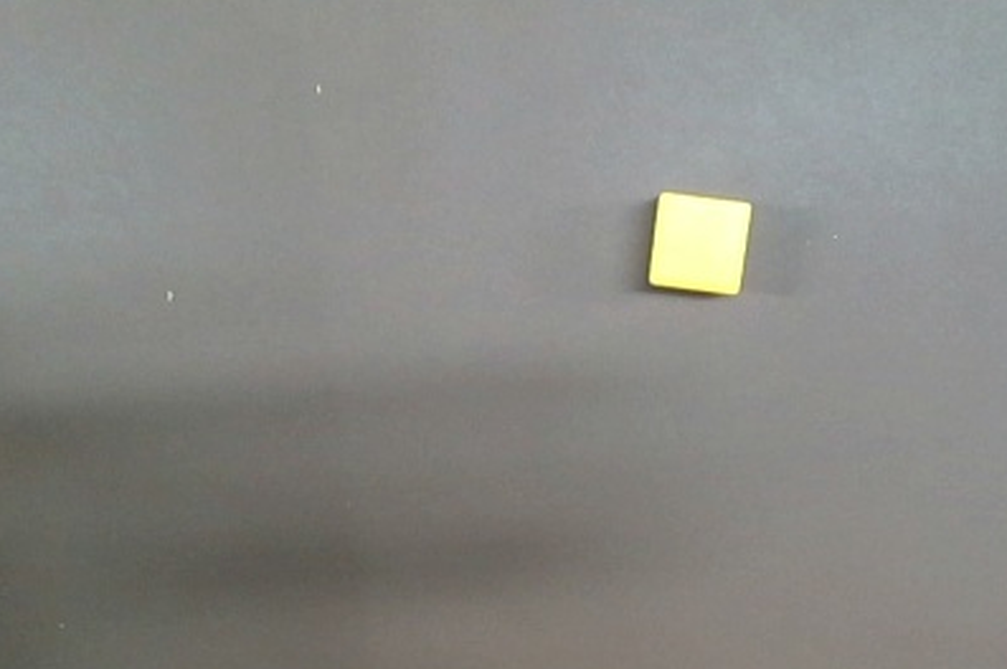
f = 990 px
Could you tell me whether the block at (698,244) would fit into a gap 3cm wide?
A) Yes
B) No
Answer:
B) No
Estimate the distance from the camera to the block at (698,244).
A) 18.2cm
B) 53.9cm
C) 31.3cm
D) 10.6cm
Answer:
B) 53.9cm
